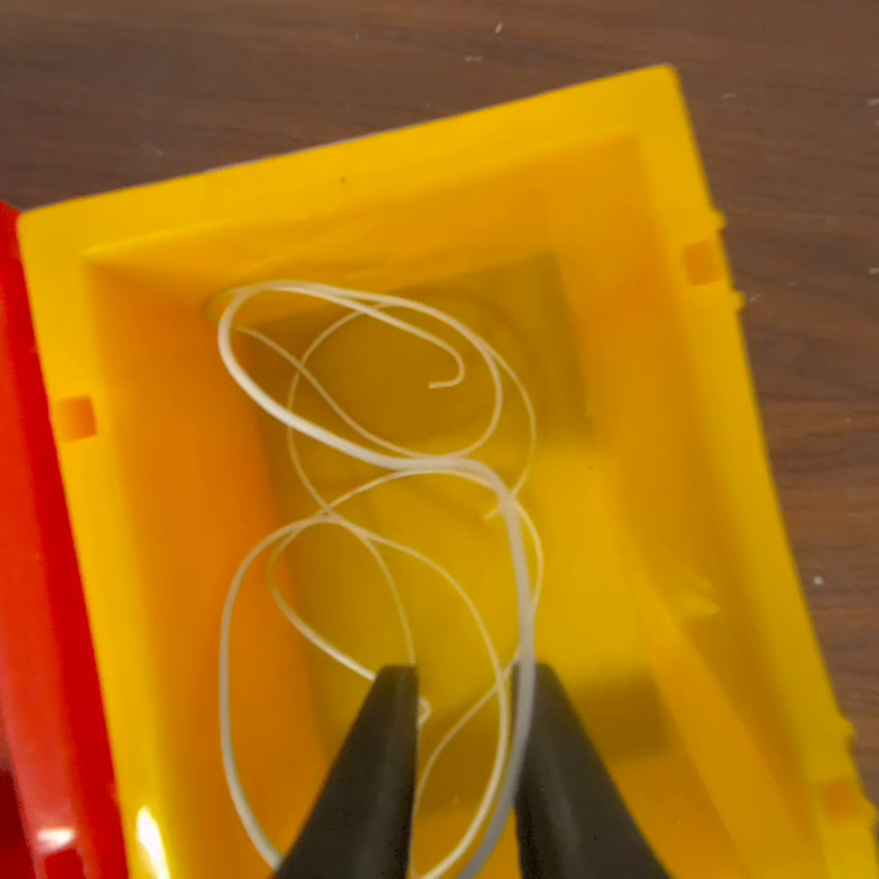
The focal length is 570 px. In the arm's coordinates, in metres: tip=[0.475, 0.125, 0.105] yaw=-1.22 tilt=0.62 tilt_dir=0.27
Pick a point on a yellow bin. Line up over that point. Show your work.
Yellow bin: at (659, 641)
Where the gripper would land: (426, 594)
Error right in the image ≈ 0.065 m
Error up in the image ≈ -0.009 m
Image right, in the arm's axes = (cos(yaw), sin(yaw)) = (cos(-1.22), sin(-1.22)) = (0.344, -0.939)
Image up, in the arm's axes = (-sin(yaw), cos(yaw)) = (0.939, 0.344)
Move = error right × image right + error up × image up = 0.065 × (0.344, -0.939) + (-0.009) × (0.939, 0.344) = (0.014, -0.064) m
Goal = tip + move = (0.475, 0.125) + (0.014, -0.064) = (0.489, 0.061) m
Length of the move = √(0.014² + (-0.064)²) = 0.066 m
Already lined up (within 0.02 m)? 0.066 ≥ 0.02, so no
